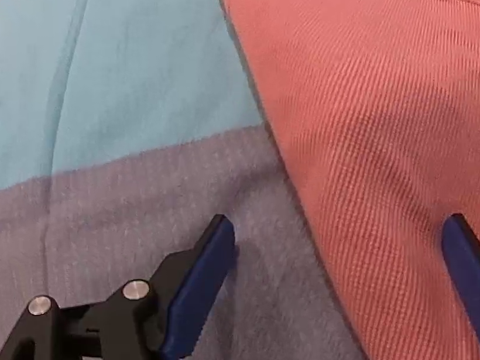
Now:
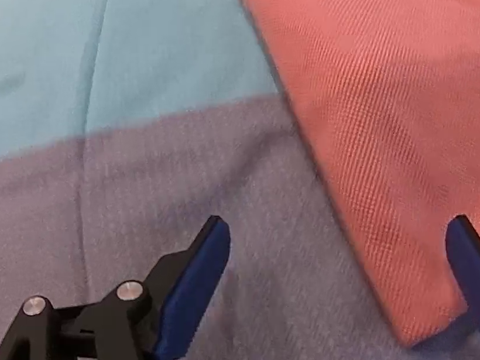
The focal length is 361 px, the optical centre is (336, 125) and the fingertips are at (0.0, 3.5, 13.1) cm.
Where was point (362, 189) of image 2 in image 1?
[355, 247]
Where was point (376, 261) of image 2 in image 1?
[375, 337]
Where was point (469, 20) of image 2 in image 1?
[477, 24]
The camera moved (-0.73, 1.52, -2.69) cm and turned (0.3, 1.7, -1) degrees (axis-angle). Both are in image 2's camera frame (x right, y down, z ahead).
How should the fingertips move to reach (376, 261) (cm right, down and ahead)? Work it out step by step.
In image 1: (375, 337)
Lens distortion: too large to triangulate
Estimated depth ≈ 12.0 cm
Right of the camera ≈ 1.4 cm
Down from the camera ≈ 4.8 cm
From the fingertips = (right, down, depth) − fingertips = (1.4, 4.8, 12.0) − (0.0, 3.5, 13.1) = (1.4, 1.3, -1.1) cm
Between the fingers? yes
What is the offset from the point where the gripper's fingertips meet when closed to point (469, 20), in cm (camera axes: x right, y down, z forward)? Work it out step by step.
In image 1: (477, 24)
Lens distortion: too large to triangulate
Estimated depth ≈ 19.5 cm
Right of the camera ≈ 7.8 cm
Down from the camera ≈ -6.2 cm
From the fingertips = (right, down, depth) − fingertips = (7.8, -6.2, 19.5) − (0.0, 3.5, 13.1) = (7.8, -9.7, 6.4) cm
Between the fingers? no
